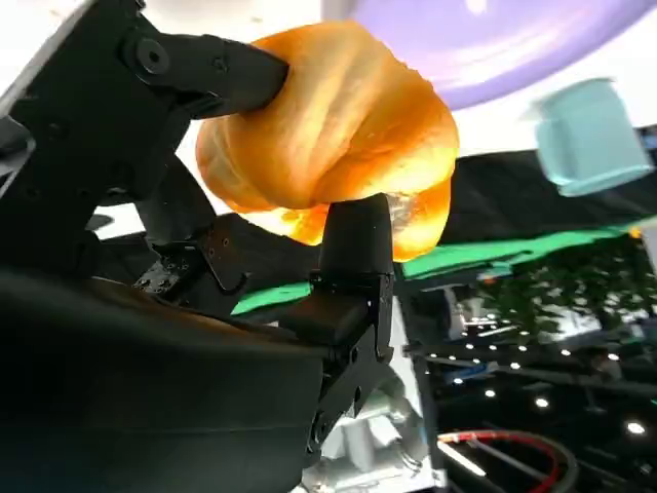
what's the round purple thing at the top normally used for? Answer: it's normally used for serving or holding food.
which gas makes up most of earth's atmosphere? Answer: nitrogen
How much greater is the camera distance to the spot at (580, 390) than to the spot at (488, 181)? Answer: around 377.4 centimetres
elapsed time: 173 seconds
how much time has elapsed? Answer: 173 seconds have elapsed.
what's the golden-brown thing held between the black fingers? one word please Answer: bread
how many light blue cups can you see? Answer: there is one light blue cup.
